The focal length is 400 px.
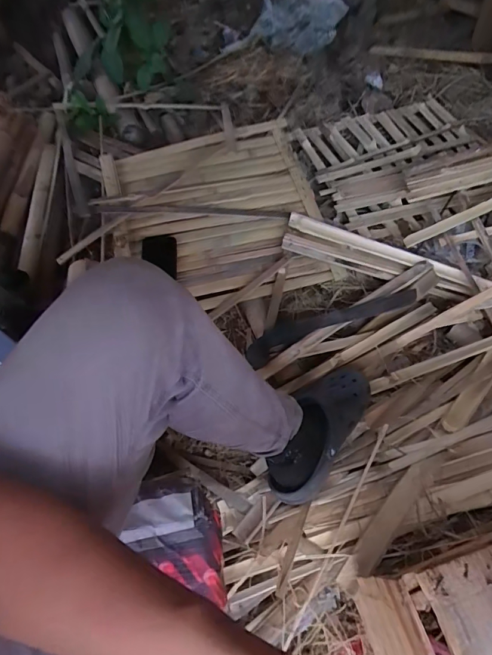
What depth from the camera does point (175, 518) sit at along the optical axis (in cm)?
47.9

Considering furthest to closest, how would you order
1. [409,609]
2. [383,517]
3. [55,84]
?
[55,84] > [383,517] > [409,609]

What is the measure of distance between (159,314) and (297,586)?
20.86 inches

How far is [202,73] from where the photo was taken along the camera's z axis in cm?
147.4

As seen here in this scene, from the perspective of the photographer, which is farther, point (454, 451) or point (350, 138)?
point (350, 138)

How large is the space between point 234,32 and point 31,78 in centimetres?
83.8

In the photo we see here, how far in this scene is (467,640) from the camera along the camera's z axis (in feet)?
1.15

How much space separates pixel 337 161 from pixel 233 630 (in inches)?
48.01

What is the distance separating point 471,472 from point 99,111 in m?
1.26

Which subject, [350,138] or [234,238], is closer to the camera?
[234,238]

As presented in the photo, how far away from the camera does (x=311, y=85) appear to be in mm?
1415

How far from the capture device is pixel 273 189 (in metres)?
1.03

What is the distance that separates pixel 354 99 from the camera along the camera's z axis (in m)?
1.39

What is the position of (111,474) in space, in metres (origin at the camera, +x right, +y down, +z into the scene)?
(-0.112, 0.122, 0.334)

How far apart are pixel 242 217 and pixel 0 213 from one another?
1.875 ft

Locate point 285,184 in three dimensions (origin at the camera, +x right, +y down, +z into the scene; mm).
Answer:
(101, -370, 1042)

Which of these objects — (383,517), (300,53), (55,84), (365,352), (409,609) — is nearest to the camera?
(409,609)

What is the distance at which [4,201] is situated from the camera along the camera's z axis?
961 mm

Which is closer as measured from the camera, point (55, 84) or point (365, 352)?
point (365, 352)

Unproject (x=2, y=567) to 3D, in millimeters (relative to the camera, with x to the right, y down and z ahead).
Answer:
(-149, 147, 246)

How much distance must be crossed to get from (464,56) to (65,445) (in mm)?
1819

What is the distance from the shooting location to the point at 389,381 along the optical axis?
2.617 feet

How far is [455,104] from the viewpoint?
137.6cm
